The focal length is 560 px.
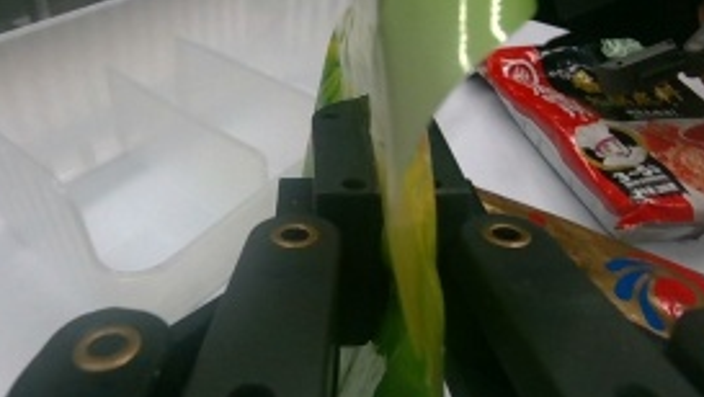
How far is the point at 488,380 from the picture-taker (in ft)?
0.24

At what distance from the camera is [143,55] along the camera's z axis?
32.6 centimetres

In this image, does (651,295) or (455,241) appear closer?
(455,241)

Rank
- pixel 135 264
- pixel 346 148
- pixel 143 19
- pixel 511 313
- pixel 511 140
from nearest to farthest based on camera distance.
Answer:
pixel 511 313 → pixel 346 148 → pixel 135 264 → pixel 143 19 → pixel 511 140

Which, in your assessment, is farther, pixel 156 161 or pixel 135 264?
pixel 156 161

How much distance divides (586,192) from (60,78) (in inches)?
11.78

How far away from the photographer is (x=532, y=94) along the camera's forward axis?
387 millimetres

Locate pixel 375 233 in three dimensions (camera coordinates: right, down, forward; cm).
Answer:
(0.3, 0.5, 8.5)

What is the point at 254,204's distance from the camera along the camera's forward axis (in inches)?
10.02

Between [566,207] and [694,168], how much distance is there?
0.235 feet

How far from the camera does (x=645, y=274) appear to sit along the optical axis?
0.27 meters

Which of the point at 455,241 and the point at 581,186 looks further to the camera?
the point at 581,186

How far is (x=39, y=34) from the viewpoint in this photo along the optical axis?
0.888 ft

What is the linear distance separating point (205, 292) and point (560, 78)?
0.990 ft

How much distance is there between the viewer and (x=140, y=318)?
63 millimetres

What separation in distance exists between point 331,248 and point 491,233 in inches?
0.87

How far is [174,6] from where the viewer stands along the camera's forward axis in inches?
12.98

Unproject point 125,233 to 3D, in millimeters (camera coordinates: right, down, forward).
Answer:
(-122, 19, 298)

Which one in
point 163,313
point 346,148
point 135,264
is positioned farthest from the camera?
point 135,264

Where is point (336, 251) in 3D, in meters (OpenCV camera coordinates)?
(-0.002, 0.007, 0.074)

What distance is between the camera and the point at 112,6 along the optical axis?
0.30 m

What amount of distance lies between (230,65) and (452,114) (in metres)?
0.17

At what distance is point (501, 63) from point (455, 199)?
36.4 centimetres
